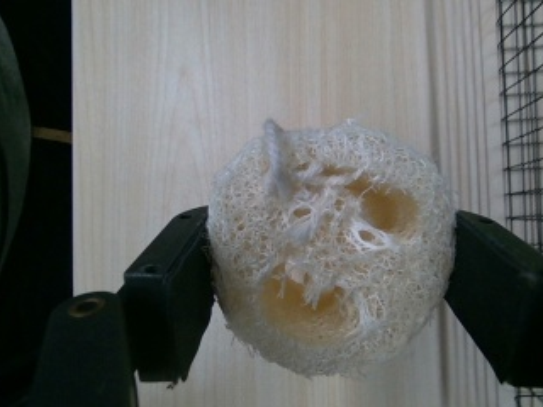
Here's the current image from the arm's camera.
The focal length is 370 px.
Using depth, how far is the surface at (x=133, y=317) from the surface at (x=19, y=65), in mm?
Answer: 361mm
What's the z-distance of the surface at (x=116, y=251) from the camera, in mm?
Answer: 222mm
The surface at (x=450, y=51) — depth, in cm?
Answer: 19.7cm
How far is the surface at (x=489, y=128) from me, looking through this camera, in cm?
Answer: 19.2cm
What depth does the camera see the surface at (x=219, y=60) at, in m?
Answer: 0.217m
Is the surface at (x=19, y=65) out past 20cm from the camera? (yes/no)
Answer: yes
